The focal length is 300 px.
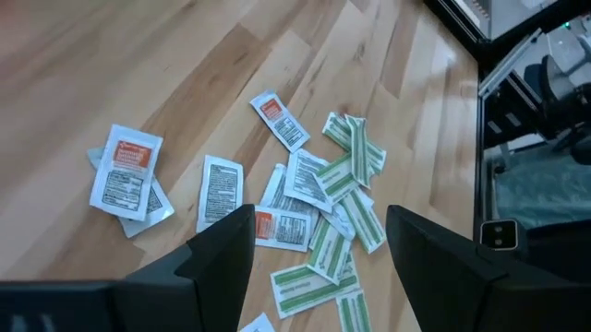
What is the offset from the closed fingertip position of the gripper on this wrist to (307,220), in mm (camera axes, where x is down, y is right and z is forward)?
(28, -1, 158)

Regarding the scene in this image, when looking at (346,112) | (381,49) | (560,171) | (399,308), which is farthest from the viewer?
(560,171)

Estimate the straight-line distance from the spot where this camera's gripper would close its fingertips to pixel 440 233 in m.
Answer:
0.041

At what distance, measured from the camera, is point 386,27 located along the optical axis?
1.548 feet

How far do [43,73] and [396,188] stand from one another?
0.339 meters

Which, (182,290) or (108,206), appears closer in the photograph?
(182,290)

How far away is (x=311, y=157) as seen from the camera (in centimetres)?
29.6

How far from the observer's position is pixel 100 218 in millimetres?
188

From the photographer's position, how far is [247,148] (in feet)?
0.860

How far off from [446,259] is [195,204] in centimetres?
18.9

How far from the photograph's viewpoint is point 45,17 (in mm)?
209

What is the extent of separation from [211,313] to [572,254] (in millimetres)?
2308

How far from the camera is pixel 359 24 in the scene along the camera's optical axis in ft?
1.416

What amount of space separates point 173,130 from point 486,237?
1.316 feet

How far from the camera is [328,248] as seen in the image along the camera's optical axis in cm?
27.1

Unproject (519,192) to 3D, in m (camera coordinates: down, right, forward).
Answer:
(0.169, 1.574, 2.101)

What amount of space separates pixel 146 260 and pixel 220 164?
0.087m

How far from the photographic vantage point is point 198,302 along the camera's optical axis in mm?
57

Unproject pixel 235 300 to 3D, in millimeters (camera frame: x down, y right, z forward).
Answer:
(37, -17, 84)

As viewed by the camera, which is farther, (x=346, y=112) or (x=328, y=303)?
(x=346, y=112)

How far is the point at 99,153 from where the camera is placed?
7.82 inches

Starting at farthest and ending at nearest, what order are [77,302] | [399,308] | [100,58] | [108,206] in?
[399,308] → [100,58] → [108,206] → [77,302]

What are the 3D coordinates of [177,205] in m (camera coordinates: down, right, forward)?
(0.027, -0.087, 0.216)

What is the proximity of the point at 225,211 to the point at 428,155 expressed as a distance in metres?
0.307

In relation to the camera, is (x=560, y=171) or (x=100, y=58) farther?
(x=560, y=171)

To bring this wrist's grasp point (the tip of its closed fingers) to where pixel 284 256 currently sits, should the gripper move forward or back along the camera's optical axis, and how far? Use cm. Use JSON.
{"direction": "forward", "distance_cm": 13.9}

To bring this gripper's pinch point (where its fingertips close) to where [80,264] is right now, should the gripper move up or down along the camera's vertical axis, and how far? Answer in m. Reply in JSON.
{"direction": "down", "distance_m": 0.038}
